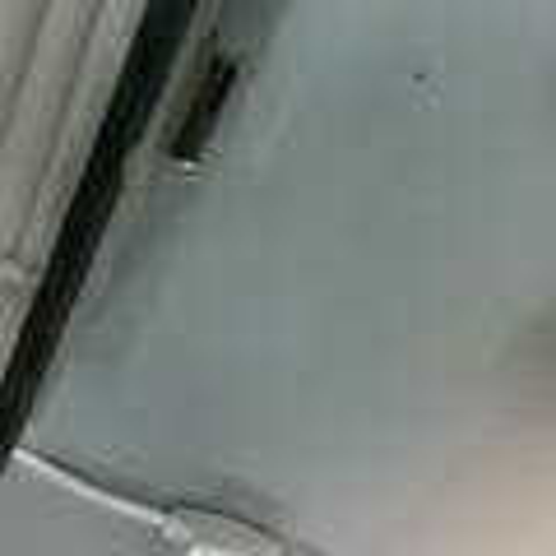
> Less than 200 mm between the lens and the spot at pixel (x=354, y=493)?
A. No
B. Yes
A
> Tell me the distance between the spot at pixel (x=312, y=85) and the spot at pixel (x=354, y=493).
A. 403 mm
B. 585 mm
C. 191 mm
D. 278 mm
C
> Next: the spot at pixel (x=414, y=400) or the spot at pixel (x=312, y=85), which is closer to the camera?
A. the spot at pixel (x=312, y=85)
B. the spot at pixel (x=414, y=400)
A
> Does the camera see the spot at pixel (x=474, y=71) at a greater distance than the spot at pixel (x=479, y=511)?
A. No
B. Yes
A
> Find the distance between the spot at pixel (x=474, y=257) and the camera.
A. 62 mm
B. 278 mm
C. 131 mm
B
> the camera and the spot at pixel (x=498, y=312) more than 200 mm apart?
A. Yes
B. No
A
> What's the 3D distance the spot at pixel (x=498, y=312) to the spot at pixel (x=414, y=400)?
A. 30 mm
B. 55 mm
B
